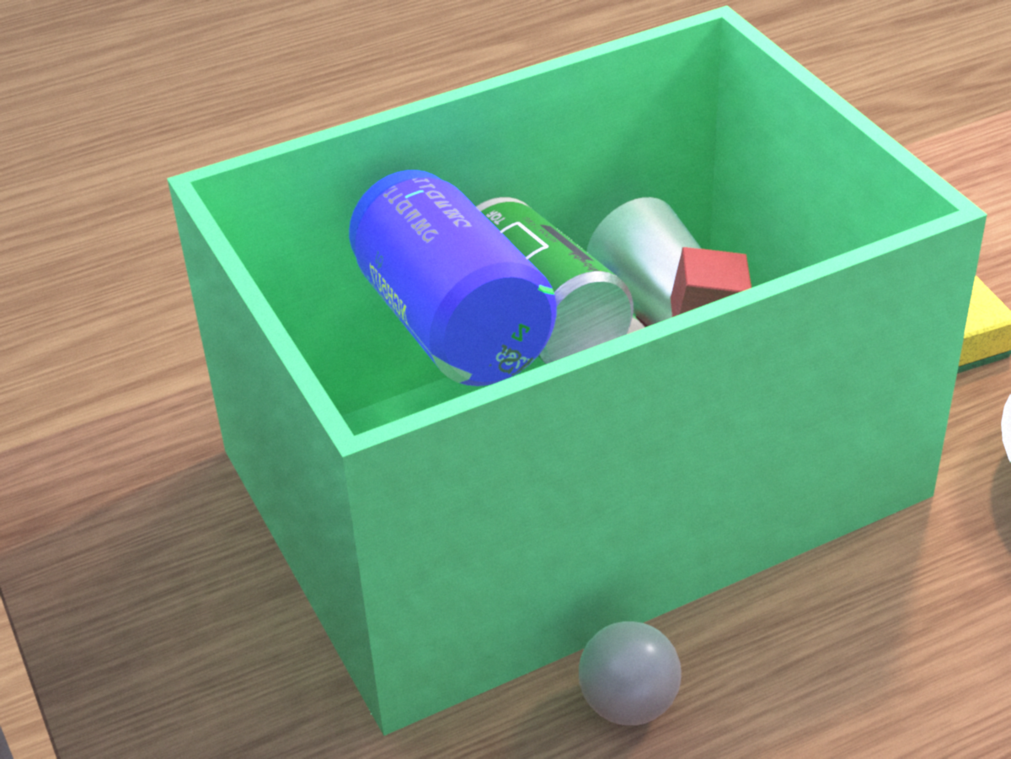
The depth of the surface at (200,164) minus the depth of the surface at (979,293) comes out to 156 cm.
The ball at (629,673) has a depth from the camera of 90 cm.
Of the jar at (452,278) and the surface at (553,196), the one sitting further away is the surface at (553,196).
